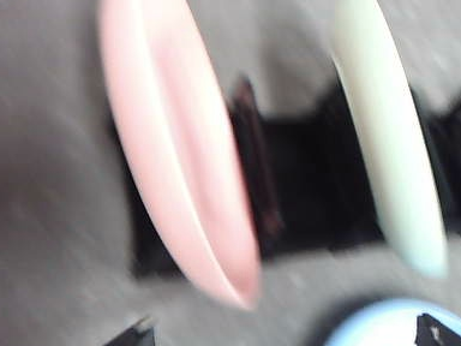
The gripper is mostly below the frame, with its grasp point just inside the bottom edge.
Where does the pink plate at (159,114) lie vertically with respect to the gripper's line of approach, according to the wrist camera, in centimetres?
2.6 centimeters up in the wrist view.
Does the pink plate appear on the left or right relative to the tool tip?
For the pink plate, it's left.
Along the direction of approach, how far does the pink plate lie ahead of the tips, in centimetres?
Close to 11.7 centimeters.
